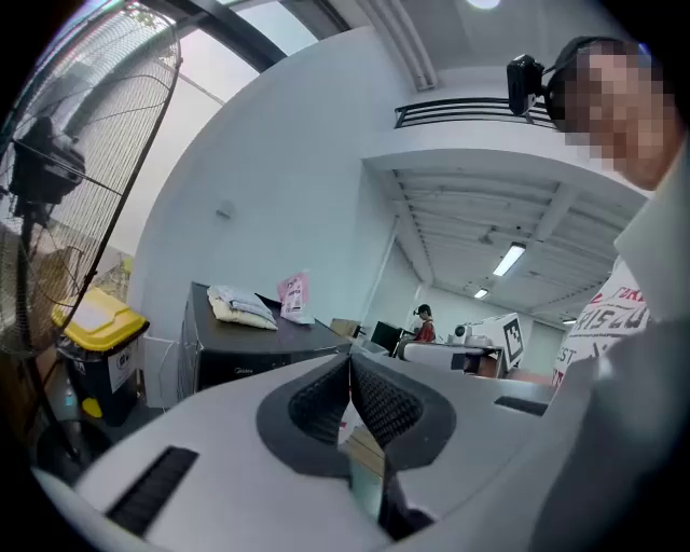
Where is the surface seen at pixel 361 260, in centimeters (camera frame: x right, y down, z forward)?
(19.2, -16.5, 195.7)

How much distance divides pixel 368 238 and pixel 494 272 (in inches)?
95.60

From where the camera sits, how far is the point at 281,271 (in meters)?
1.160

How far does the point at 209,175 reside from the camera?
0.646 metres

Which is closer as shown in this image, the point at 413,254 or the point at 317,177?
the point at 317,177

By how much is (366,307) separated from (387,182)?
1.700 metres

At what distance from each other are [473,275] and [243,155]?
4968 mm

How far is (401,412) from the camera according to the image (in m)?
0.061

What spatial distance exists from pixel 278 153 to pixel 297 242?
64.4 cm

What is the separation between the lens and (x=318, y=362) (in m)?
0.097

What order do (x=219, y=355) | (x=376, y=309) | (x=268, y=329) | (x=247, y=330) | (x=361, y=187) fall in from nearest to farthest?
(x=219, y=355) < (x=247, y=330) < (x=268, y=329) < (x=361, y=187) < (x=376, y=309)

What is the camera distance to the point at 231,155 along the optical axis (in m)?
0.692

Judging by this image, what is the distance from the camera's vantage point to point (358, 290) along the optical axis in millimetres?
2061

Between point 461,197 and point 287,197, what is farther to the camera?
point 461,197

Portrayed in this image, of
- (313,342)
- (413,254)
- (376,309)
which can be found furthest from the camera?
(413,254)

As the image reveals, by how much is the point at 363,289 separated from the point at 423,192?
1555mm

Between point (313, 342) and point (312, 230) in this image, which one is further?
point (312, 230)

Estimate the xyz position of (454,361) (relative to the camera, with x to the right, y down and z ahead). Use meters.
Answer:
(0.126, 0.102, 0.154)

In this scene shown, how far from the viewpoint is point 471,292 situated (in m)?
4.291

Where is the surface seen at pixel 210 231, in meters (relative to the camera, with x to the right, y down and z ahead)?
(-0.756, -0.239, 0.741)

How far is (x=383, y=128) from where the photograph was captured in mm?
1604

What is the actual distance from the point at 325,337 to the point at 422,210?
250.4 cm

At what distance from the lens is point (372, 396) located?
0.081 m
